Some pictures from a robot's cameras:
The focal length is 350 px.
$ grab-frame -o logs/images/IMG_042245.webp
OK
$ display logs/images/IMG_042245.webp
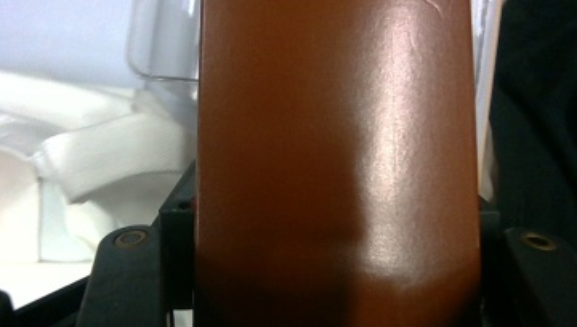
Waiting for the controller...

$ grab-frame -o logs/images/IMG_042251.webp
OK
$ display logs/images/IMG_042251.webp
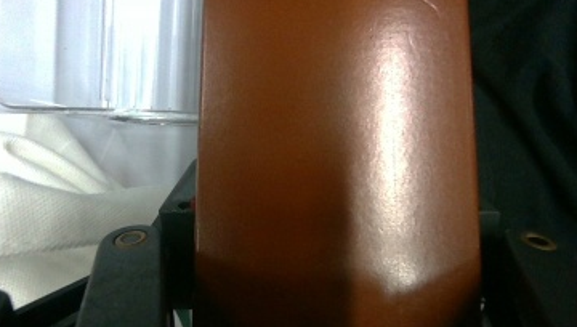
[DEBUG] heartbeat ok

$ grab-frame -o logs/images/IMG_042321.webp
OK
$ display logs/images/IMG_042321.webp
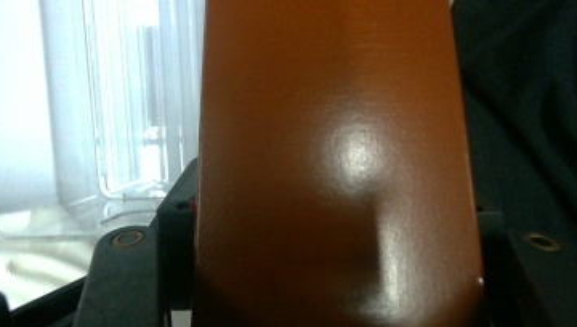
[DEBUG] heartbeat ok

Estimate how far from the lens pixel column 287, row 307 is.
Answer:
6.7 centimeters
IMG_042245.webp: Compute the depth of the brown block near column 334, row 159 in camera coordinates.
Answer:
6.9 centimeters
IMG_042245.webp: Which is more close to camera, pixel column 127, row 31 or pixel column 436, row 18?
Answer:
Pixel column 436, row 18
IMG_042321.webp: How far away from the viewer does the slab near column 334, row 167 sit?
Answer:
7.0 centimeters
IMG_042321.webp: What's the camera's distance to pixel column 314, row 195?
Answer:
6.9 centimeters
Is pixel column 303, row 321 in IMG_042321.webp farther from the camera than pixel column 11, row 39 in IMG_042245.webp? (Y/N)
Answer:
N
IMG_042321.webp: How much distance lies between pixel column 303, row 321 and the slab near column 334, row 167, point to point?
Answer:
3.0 centimeters
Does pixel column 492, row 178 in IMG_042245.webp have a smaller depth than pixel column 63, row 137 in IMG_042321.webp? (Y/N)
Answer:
N
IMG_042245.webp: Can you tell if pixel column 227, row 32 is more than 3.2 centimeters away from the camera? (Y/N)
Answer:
Y
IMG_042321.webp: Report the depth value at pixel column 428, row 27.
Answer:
7.3 centimeters
